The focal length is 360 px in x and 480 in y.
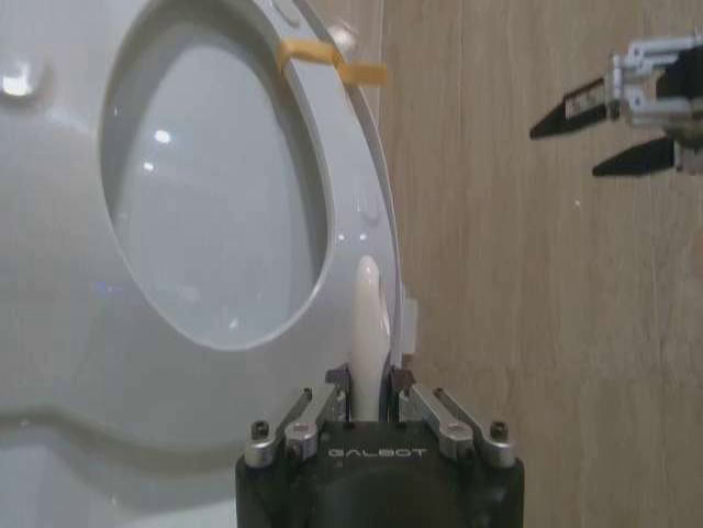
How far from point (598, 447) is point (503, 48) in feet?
1.774

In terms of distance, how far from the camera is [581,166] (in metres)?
0.544

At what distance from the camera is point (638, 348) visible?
0.466 metres

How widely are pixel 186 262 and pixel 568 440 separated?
54.8 centimetres

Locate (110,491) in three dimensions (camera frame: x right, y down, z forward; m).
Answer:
(-0.171, 0.117, 0.243)

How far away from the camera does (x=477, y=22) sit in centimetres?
73.7

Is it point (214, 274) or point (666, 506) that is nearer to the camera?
point (214, 274)

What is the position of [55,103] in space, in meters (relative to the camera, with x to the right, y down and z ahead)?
(-0.203, -0.082, 0.237)

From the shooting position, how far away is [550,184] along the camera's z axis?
57.6cm

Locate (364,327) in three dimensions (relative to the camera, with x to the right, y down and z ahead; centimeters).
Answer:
(0.4, 2.2, 17.5)

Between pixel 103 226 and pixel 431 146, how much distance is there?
2.215ft

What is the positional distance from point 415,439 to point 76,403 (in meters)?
0.227

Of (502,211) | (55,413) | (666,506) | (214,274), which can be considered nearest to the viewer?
(55,413)

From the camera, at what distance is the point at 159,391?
25.0 centimetres

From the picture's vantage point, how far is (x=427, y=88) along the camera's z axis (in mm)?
821

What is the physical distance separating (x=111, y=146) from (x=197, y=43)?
0.447ft

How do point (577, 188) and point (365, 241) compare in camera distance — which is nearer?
point (365, 241)

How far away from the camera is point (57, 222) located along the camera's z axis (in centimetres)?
22.3

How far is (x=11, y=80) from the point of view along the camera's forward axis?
0.733 ft

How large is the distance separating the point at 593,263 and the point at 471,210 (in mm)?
227

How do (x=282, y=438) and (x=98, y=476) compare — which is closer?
(x=282, y=438)

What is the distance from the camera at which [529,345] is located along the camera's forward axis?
0.576 metres

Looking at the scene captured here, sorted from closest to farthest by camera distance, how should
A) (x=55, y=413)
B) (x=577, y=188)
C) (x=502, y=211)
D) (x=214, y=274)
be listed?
(x=55, y=413), (x=214, y=274), (x=577, y=188), (x=502, y=211)
